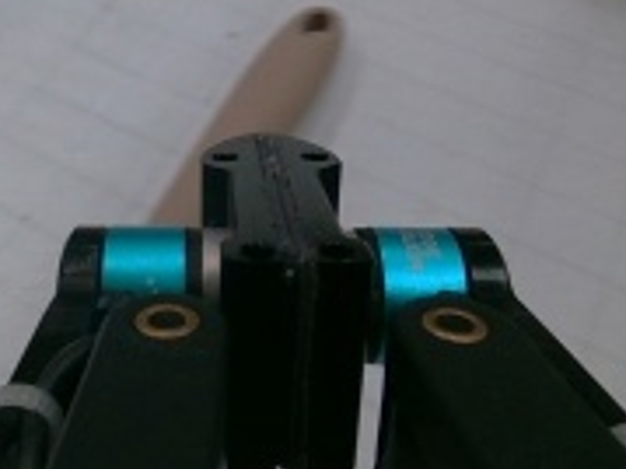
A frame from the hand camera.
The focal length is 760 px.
What's the camera depth reading for the point at (278, 404) in millimeters? 72 mm from the camera.
camera to the spoon handle at (271, 89) distance pls
I need it in millimeters. It's about 219 mm away.
How far off is the spoon handle at (271, 89) from the point at (620, 232) in millimeters? It's about 102 mm.
How far back from the lens is the point at (599, 320) in millimeters? The depth is 207 mm.
Guess how far the point at (187, 204) is from the lens. I need it in millimeters. 202 mm from the camera.
Tell me the distance from the viewpoint to the point at (274, 26). I need it in millimeters. Approximately 242 mm.
What depth does the camera see the point at (365, 117) at in millimeters? The depth is 229 mm.
If I'm looking through this camera, how far away is the point at (246, 299) in millimeters? 69 mm, roughly.
